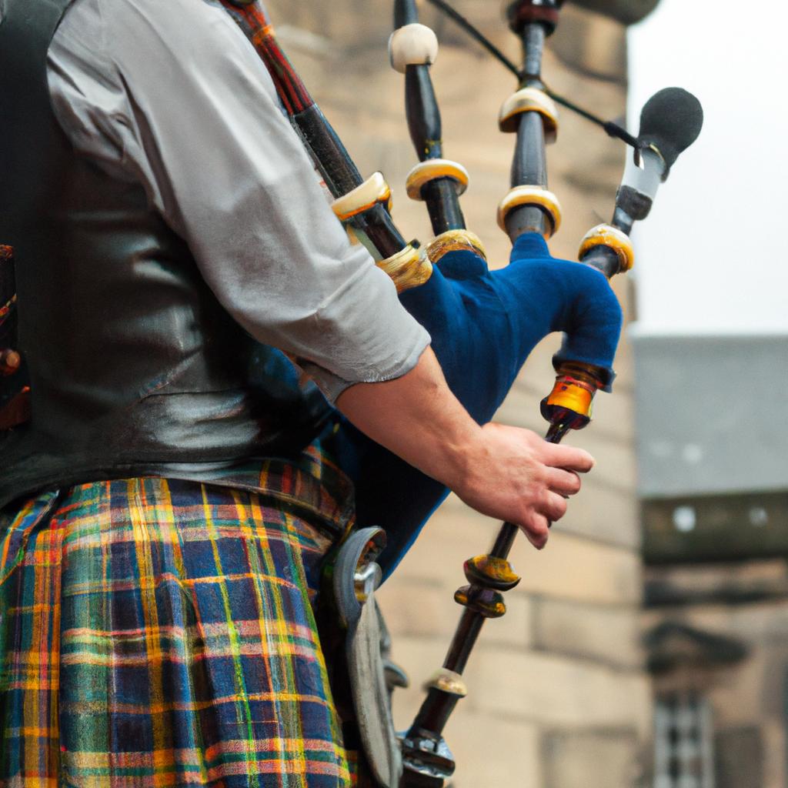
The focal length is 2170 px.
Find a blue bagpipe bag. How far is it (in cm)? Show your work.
Pixel: (482, 361)
Edges: (357, 519), (562, 262)
Size in pixels = √((562 − 357)² + (519 − 262)²) = 329 px
True size ≈ 31.7 cm
Depth = focal length × true size ÷ size in pixels = 2170 × 31.7 ÷ 329 = 209.1 cm
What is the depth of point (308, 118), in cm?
201.7
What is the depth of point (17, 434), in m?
2.02
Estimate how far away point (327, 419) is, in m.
2.08
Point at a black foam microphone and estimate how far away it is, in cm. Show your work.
Pixel: (670, 123)
Edges: (662, 178), (680, 88)
Size in pixels = √((680 − 662)² + (178 − 88)²) = 92 px
True size ≈ 10.2 cm
Depth = focal length × true size ÷ size in pixels = 2170 × 10.2 ÷ 92 = 240.6 cm
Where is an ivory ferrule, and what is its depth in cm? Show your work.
Pixel: (534, 200)
Edges: (501, 200), (560, 210)
Size in pixels = √((560 − 501)² + (210 − 200)²) = 60 px
True size ≈ 6.3 cm
Depth = focal length × true size ÷ size in pixels = 2170 × 6.3 ÷ 60 = 227.8 cm
